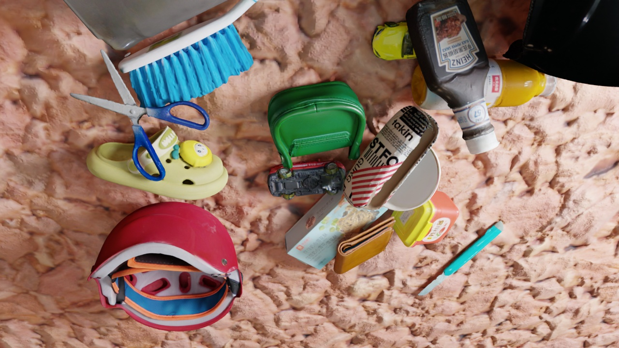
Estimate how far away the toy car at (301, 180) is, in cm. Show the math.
Endpoints: (267, 183), (346, 174)
True size ≈ 12.1 cm
Size in the image = sqrt((346 - 267)^2 + (183 - 174)^2) = 80 px
Focal length ≈ 440 px
Depth = focal length * true size / size in the image = 440 * 12.1 / 80 = 66.5 cm
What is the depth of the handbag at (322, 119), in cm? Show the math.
Endpoints: (268, 123), (366, 123)
True size ≈ 13.6 cm
Size in the image = 366 - 268 = 98 px
Depth = focal length * true size / size in the image = 440 * 13.6 / 98 = 61.1 cm
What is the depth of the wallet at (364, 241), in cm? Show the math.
Endpoints: (334, 262), (393, 229)
True size ≈ 11.1 cm
Size in the image = sqrt((393 - 334)^2 + (262 - 229)^2) = 68 px
Depth = focal length * true size / size in the image = 440 * 11.1 / 68 = 71.8 cm
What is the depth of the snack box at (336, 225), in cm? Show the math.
Endpoints: (314, 267), (383, 207)
True size ≈ 15.1 cm
Size in the image = sqrt((383 - 314)^2 + (267 - 207)^2) = 91 px
Depth = focal length * true size / size in the image = 440 * 15.1 / 91 = 73.0 cm
